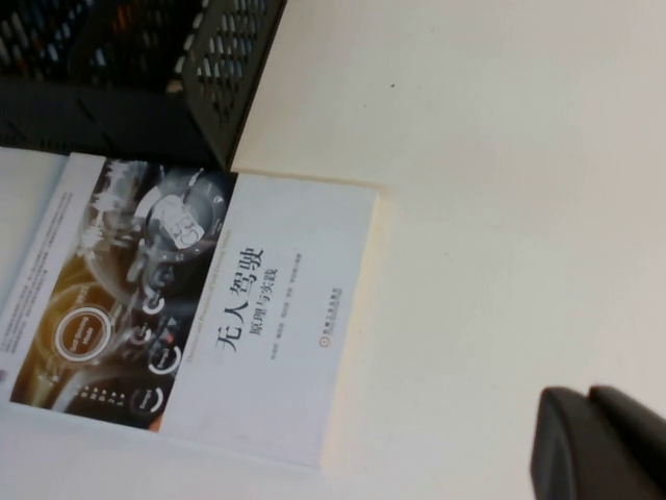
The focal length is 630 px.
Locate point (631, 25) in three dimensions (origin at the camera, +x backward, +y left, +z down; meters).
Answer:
(-0.484, -0.228, -0.181)

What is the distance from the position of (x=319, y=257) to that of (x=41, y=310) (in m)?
0.204

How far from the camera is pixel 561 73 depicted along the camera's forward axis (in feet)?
1.559

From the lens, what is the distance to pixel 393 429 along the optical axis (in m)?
0.388

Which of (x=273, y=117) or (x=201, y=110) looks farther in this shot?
(x=273, y=117)

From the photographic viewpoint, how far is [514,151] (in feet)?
1.490

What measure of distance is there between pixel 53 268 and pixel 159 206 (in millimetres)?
89

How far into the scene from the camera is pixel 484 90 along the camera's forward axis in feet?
1.573

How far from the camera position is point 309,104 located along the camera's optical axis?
1.634ft

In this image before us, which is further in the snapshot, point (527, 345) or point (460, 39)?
point (460, 39)

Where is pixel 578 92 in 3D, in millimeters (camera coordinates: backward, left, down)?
(-466, -181, -126)

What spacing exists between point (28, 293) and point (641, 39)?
19.35 inches

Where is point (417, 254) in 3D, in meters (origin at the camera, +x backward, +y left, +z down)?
(-0.432, -0.059, -0.006)

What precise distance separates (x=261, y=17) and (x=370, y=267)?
22.5 cm

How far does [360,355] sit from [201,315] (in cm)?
11.3

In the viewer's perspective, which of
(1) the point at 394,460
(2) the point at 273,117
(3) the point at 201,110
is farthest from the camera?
(2) the point at 273,117

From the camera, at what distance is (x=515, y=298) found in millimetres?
410

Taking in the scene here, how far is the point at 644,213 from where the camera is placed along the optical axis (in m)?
0.421

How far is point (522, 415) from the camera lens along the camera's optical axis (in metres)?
0.380

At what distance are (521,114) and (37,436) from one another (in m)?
0.403

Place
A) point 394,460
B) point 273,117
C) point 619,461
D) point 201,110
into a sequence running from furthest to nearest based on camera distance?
point 273,117 > point 201,110 > point 394,460 > point 619,461

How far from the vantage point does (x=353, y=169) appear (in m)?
0.468

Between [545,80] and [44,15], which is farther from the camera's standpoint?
[44,15]
